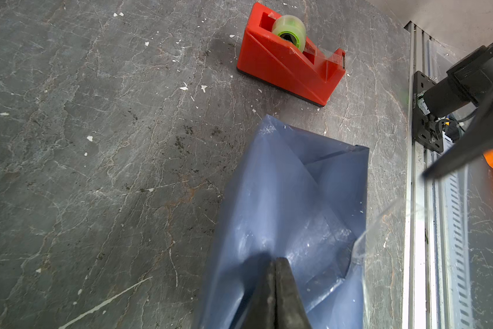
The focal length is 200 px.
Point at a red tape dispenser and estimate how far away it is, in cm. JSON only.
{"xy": [286, 68], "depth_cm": 27.4}
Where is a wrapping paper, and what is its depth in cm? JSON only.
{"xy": [286, 189], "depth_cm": 10.2}
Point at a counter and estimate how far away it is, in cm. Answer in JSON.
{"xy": [117, 146], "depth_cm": 20.3}
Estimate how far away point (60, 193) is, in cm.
17.5
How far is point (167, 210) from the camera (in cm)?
19.9
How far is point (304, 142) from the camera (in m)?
0.122
